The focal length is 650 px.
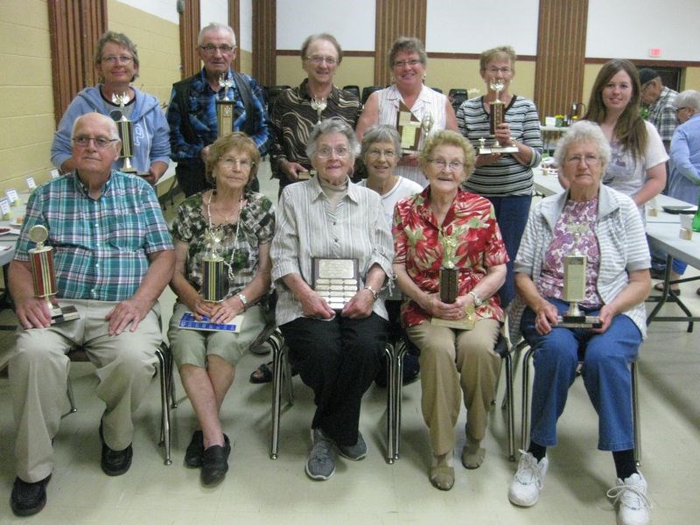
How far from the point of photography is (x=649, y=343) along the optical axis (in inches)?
145

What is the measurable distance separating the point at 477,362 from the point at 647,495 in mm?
732

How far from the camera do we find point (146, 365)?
2252 millimetres

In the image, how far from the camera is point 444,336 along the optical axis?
7.69ft

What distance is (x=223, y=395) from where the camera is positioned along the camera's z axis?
95.6 inches

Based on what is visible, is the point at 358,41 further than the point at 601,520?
Yes

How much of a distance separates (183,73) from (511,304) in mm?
6245

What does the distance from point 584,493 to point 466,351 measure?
2.07ft

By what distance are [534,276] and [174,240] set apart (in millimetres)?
1429

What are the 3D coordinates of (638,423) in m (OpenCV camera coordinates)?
(1.07, 0.60, 2.41)

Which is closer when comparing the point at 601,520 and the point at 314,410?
the point at 601,520

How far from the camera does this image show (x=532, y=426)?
7.50 feet

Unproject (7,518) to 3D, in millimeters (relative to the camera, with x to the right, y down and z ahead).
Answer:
(-1082, 808, 2051)

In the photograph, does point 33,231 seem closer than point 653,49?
Yes

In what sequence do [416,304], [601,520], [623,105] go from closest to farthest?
1. [601,520]
2. [416,304]
3. [623,105]

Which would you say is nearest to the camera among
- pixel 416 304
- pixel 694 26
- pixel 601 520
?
pixel 601 520

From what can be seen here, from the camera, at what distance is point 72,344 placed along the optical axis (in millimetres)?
2264

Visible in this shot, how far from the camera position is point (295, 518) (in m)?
2.10

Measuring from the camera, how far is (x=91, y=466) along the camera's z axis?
2.36m

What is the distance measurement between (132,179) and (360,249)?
0.92 meters

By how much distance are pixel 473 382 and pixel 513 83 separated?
38.5 feet

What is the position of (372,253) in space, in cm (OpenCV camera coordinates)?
(9, -4, 257)

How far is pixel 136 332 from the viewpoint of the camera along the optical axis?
2322 mm
